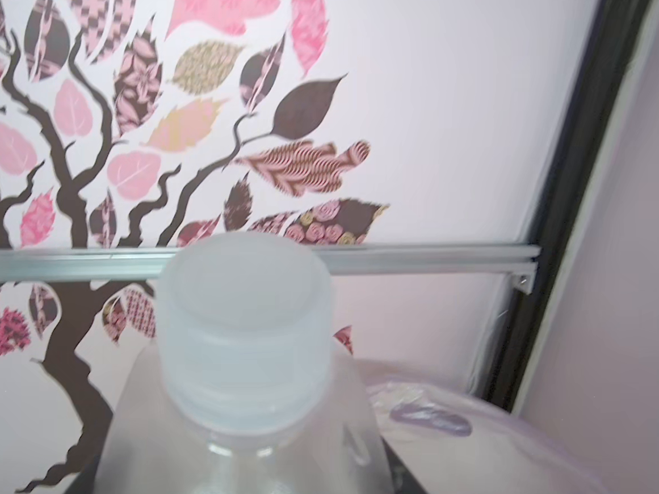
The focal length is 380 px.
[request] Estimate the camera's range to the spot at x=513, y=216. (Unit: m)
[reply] 0.565 m, roughly.
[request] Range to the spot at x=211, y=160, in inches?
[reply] 16.9 in from the camera.
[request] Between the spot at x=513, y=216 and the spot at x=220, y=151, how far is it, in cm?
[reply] Approximately 39.0 cm.
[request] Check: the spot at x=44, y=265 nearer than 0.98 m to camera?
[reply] yes
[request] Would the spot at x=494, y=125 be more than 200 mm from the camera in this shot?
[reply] yes
